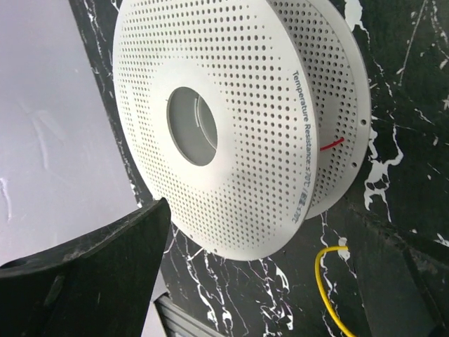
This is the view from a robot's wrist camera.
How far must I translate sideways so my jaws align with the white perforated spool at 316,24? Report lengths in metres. Right 0.038 m
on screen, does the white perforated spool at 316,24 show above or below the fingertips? Above
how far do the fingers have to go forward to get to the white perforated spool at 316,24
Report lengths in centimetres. 10.9 cm
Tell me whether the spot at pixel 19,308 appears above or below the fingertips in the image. Below
